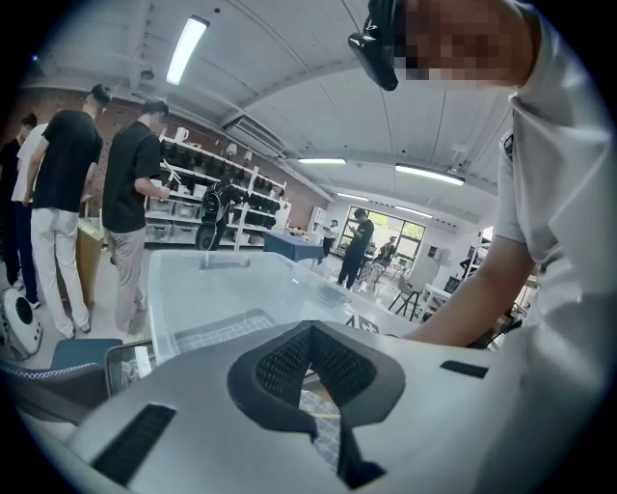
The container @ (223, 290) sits 1.4 ft from the camera.
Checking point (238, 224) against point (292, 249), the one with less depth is point (292, 249).
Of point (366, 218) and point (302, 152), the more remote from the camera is point (302, 152).
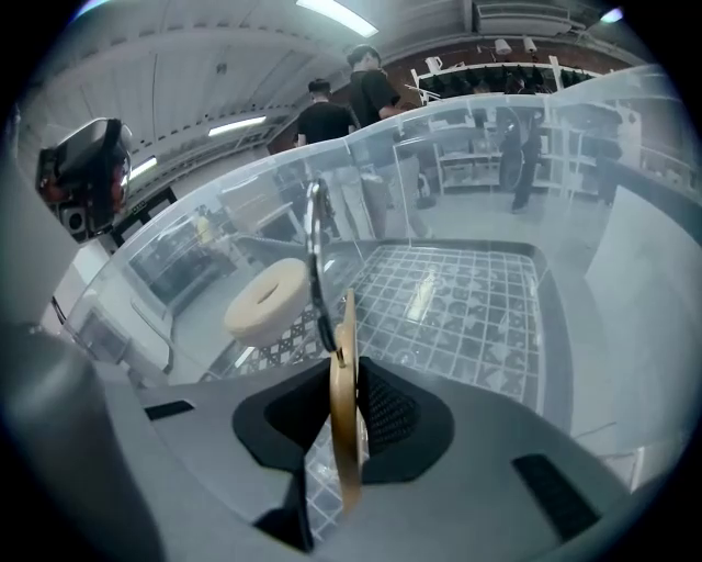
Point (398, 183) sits 1.1 ft from the camera.
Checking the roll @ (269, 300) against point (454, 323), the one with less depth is point (454, 323).
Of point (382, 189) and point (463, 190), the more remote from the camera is point (382, 189).
